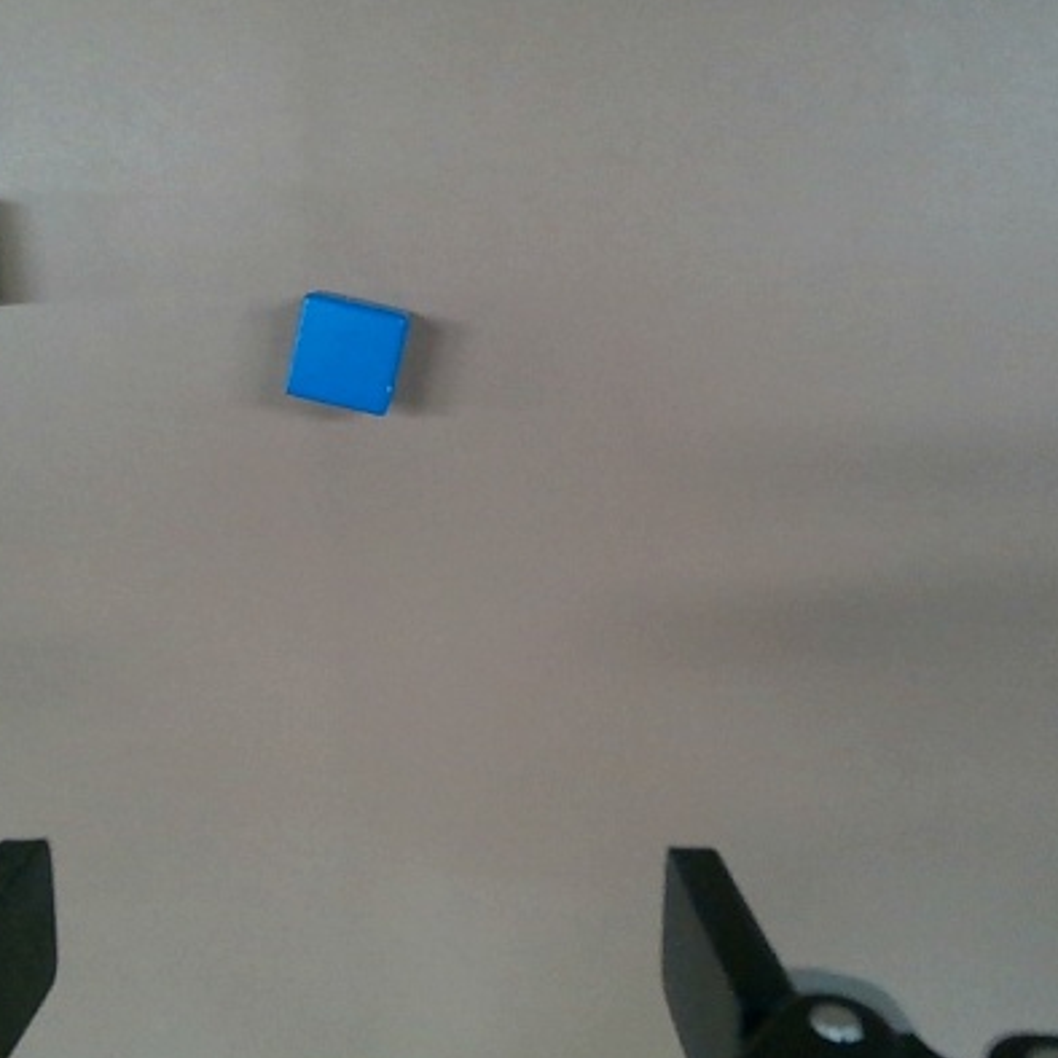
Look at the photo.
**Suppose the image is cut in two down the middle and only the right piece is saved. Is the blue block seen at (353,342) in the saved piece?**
no

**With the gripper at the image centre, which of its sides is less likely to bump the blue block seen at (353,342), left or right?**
right

